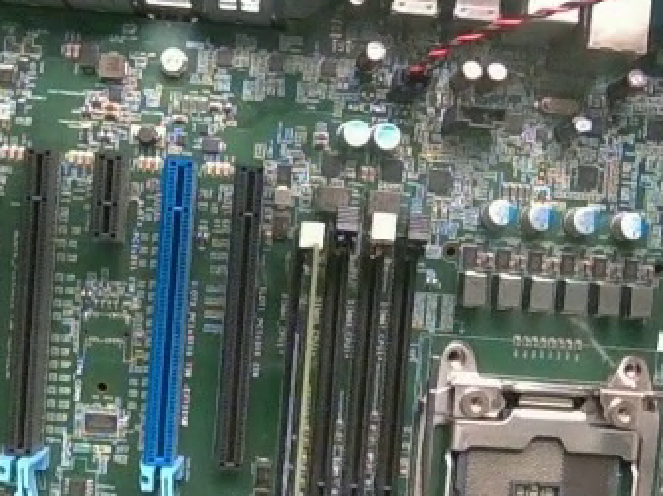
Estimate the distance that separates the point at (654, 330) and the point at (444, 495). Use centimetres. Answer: 8.4 centimetres.
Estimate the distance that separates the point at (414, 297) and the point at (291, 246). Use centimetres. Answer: 4.1 centimetres.
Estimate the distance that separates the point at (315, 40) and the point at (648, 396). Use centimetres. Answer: 14.9 centimetres.
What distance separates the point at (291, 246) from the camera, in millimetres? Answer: 237 millimetres.
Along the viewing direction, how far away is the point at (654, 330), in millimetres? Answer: 250 millimetres.
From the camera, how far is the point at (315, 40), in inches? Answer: 9.4 inches.
